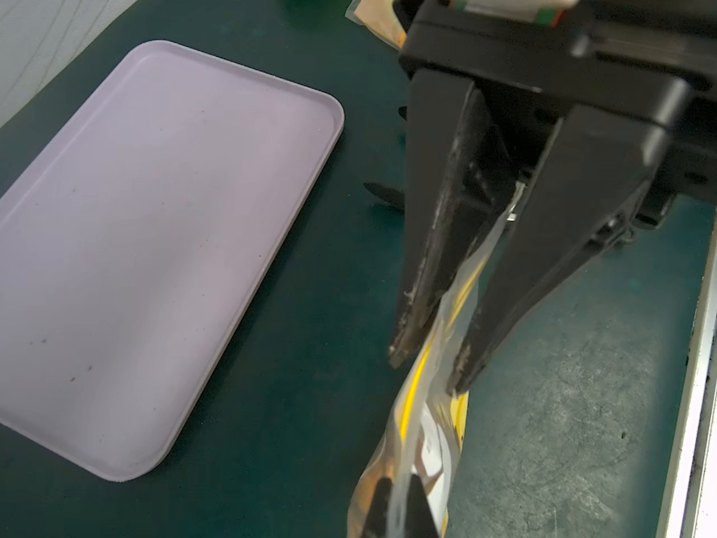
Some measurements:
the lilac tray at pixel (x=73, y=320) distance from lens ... 32.7cm
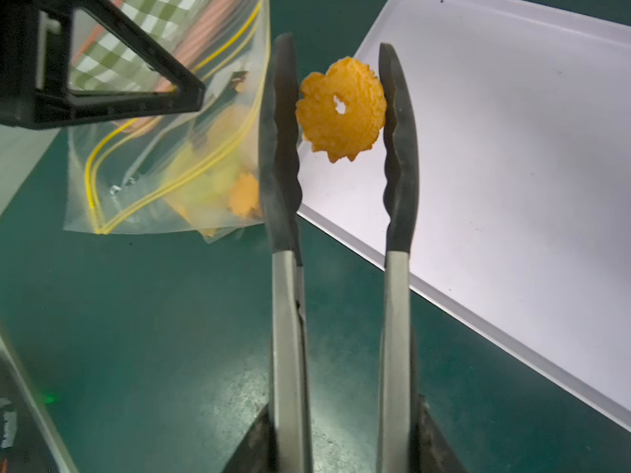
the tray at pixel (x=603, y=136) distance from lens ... 26.9cm
